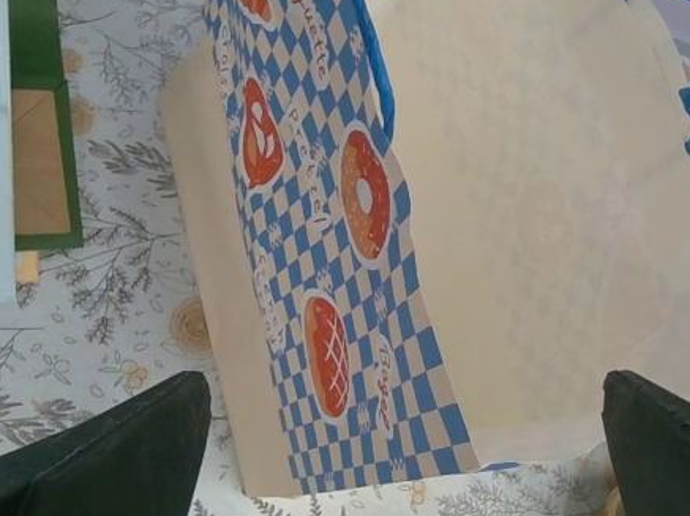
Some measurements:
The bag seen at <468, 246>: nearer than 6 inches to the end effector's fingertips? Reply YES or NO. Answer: NO
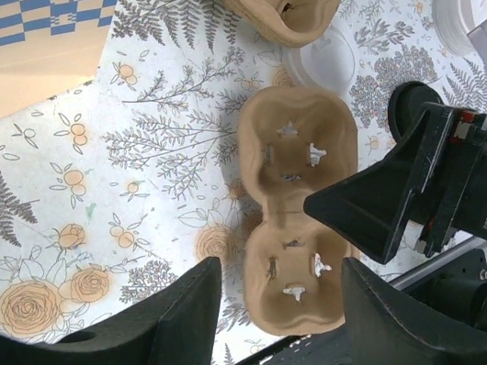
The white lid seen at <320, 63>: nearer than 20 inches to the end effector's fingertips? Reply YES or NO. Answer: YES
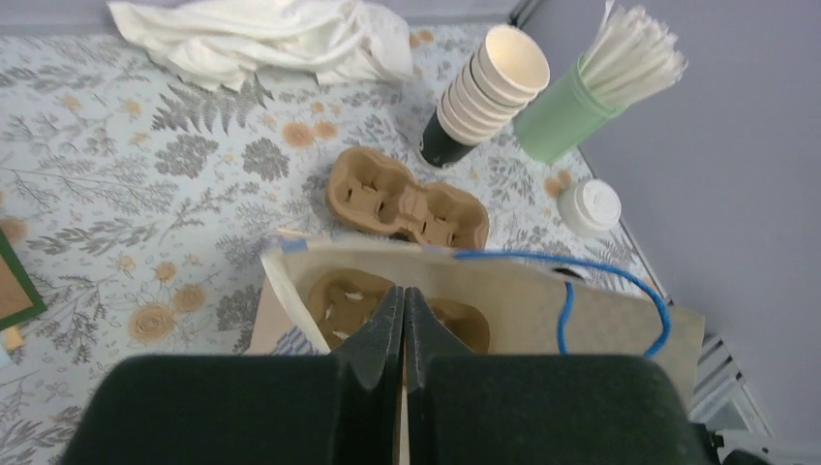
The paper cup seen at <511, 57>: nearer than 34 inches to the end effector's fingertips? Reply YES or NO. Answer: YES
